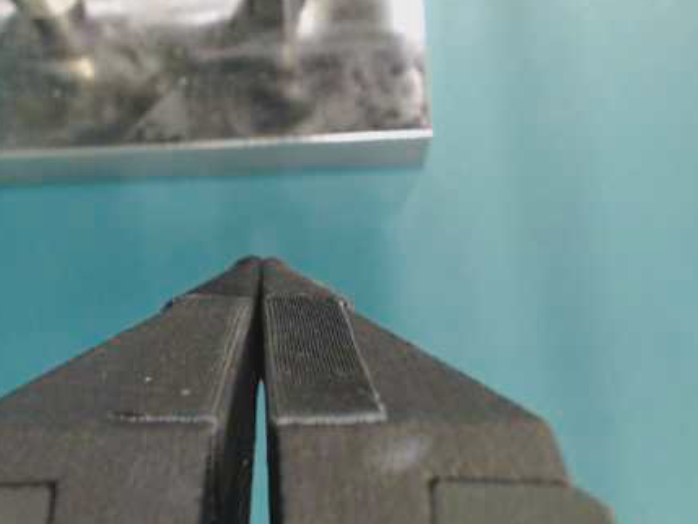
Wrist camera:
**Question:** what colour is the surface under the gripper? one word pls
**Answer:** Teal

**Question:** What's the camera depth reading for the plate at pixel 187,106 (mm)? Number only.
**Answer:** 312

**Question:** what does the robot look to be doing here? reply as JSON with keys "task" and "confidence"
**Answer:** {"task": "positioning the gripper near a shiny metallic object, exact task unclear", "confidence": "low"}

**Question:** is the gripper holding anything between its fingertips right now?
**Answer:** No, the fingertips are closed together with nothing between them.

